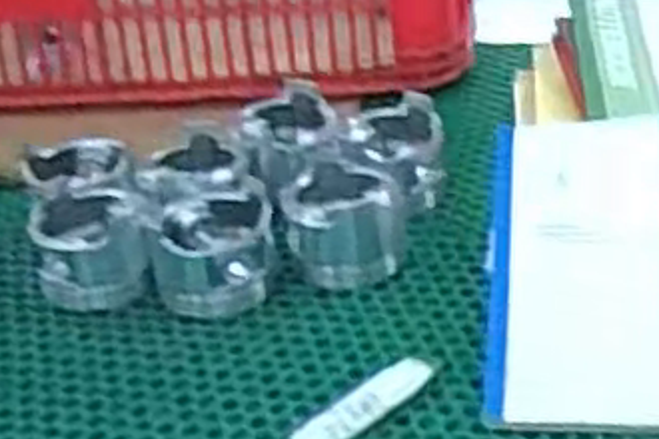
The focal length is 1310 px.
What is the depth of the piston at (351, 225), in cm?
71.2
